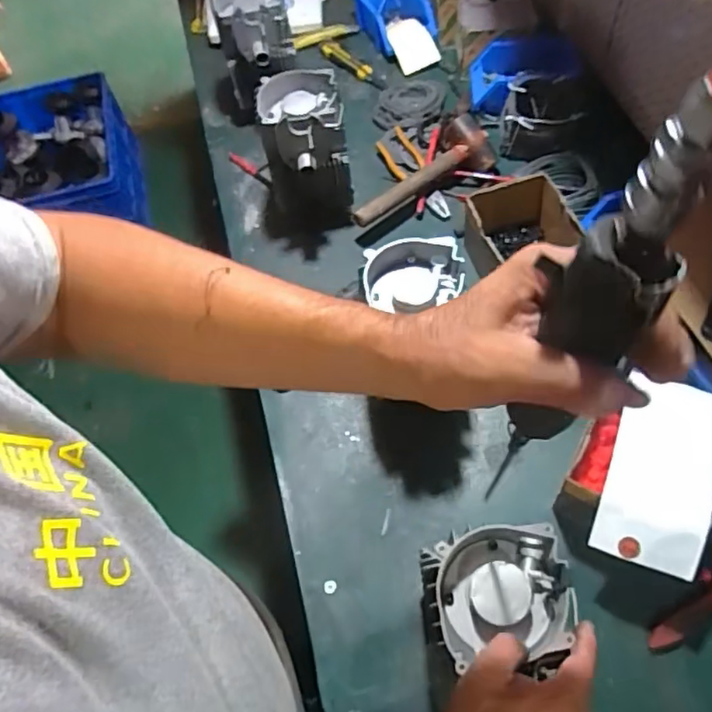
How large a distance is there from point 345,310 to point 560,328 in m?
0.12

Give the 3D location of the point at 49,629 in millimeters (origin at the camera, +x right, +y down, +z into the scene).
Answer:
(-104, 94, 209)

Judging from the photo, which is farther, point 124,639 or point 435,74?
point 435,74

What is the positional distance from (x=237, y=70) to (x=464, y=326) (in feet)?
3.03

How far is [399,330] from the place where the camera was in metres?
0.30

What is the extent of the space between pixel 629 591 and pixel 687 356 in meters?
0.49

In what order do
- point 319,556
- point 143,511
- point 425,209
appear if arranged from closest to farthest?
point 143,511, point 319,556, point 425,209

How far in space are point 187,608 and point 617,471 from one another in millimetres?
492

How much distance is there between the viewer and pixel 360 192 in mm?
1040

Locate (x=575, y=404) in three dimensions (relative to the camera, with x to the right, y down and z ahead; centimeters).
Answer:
(9.7, 2.1, 25.2)

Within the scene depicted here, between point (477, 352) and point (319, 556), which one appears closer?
point (477, 352)

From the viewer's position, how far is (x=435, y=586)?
1.598 feet

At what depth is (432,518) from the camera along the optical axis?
0.72m

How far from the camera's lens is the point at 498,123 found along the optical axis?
106.0 cm

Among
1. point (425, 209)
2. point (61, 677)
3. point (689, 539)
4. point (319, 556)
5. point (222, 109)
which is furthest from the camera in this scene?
point (222, 109)

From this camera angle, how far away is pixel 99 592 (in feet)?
0.78

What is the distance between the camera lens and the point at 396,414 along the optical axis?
0.79m

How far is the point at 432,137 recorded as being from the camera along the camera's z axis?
1.03m

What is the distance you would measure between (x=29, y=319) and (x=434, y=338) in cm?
21.8

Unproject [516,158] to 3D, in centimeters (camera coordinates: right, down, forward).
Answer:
(28.4, -34.5, 101.8)

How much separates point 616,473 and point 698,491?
83 millimetres

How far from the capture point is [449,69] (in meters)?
1.17

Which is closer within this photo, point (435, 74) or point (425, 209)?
point (425, 209)
